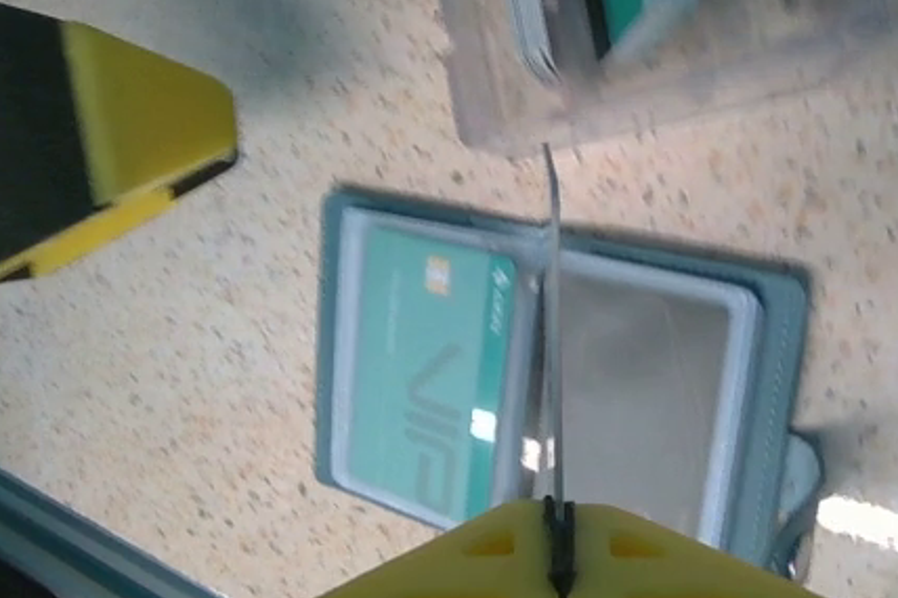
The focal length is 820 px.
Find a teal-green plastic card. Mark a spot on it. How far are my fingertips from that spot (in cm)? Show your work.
Where the fingertips would meet: pixel (567, 548), depth ≈ 9.3 cm
Teal-green plastic card: pixel (433, 349), depth ≈ 25.1 cm
Forward = object depth - fingertip depth = 25.1 - 9.3 = 15.8 cm
Right of the fingertips ≈ -3.8 cm
Down from the fingertips ≈ -0.2 cm
Distance = √(forward² + right² + down²) = √(15.8² + (-3.8)² + (-0.2)²) = 16.3 cm
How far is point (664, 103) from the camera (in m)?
0.217
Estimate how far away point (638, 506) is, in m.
0.223
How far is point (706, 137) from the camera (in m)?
0.212
